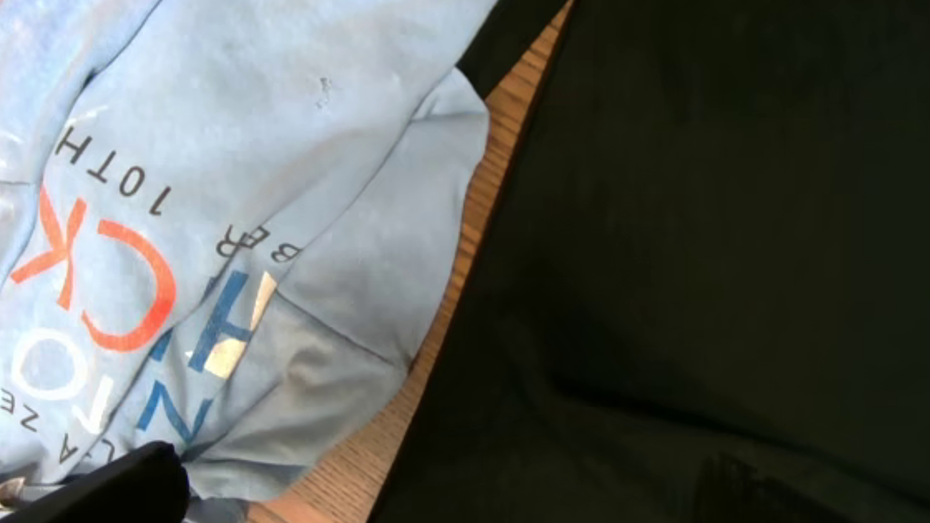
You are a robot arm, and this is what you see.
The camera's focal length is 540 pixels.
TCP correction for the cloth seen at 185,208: 10.7 cm left / 0.0 cm up
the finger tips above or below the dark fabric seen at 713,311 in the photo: below
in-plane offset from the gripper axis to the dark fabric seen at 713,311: 12.0 cm right / 4.3 cm down
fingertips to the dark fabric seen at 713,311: 18.7 cm
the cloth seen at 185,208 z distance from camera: 22.7 cm
